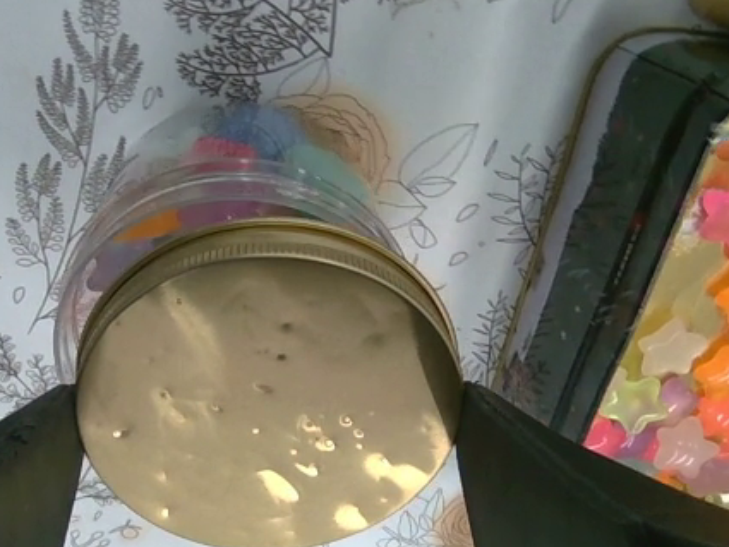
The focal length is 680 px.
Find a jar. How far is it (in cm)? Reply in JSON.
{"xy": [668, 338], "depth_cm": 21.6}
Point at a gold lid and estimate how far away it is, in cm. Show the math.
Location: (268, 390)
Edges: (78, 385), (460, 385)
Span in the image = 460 − 78 = 382 px
Actual span ≈ 7.7 cm
Distance = focal length × actual span / span in the image = 680 × 7.7 / 382 = 13.7 cm
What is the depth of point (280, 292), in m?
0.123
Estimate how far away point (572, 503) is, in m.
0.089
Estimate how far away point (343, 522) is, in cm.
15.4
